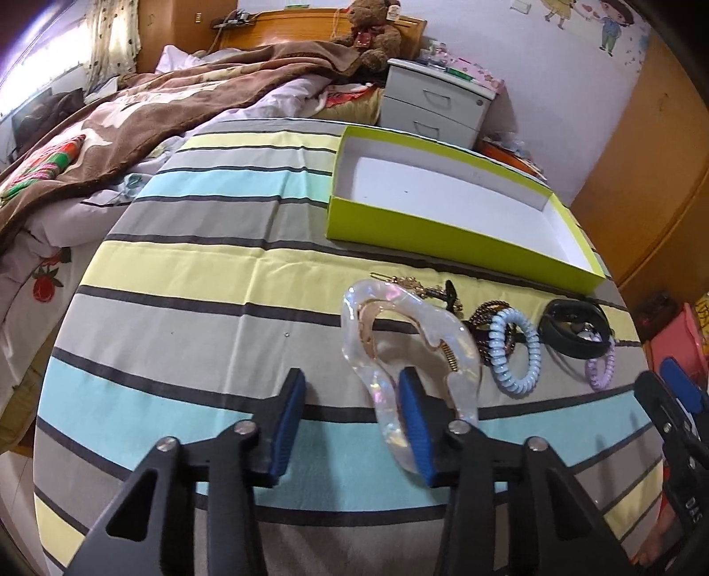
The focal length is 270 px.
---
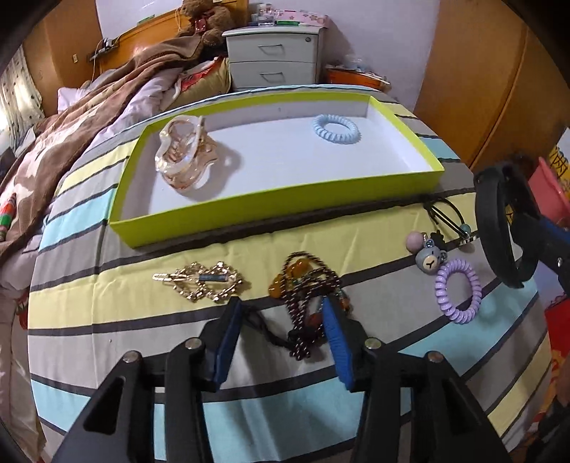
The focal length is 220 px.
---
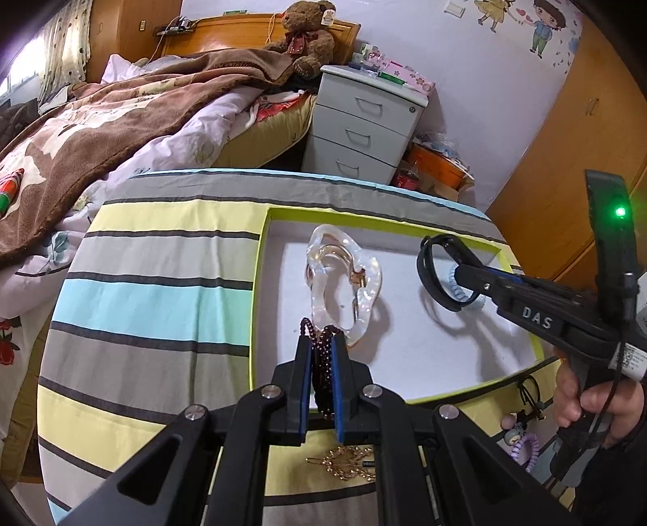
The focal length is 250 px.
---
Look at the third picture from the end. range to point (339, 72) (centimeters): 74.5
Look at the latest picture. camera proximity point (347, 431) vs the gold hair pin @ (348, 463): point (347, 431)
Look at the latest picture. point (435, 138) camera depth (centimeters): 100.9
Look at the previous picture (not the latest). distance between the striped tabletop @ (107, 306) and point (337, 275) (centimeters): 17.1
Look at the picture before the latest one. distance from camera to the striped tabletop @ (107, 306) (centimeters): 12.3
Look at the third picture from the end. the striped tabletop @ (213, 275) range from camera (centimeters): 15.2
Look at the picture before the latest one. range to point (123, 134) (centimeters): 24.7
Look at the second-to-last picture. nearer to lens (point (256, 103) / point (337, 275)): point (337, 275)
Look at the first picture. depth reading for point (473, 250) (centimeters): 17.7
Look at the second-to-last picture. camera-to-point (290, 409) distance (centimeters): 9.7
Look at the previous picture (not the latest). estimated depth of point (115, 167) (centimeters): 20.3
